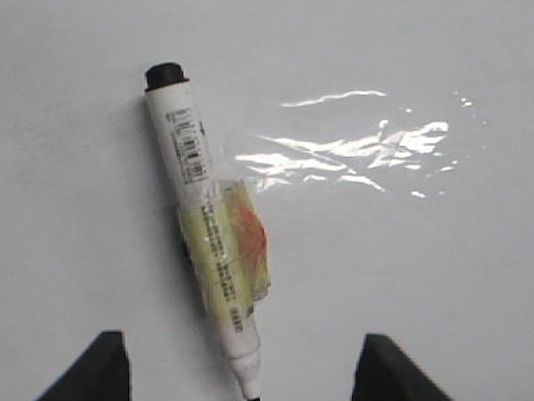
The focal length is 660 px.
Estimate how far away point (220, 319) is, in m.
0.23
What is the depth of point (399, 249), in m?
0.26
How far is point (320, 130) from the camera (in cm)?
24.9
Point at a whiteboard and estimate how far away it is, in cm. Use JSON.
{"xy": [433, 76], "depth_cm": 25.0}
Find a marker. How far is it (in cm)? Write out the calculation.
Position in the image: (205, 216)
Edges: (157, 65), (259, 395)
Size in pixels = √((259 - 157)² + (395 - 65)²) = 345 px
True size ≈ 12.3 cm
Distance from the camera = focal length × true size / size in pixels = 660 × 12.3 / 345 = 23.5 cm
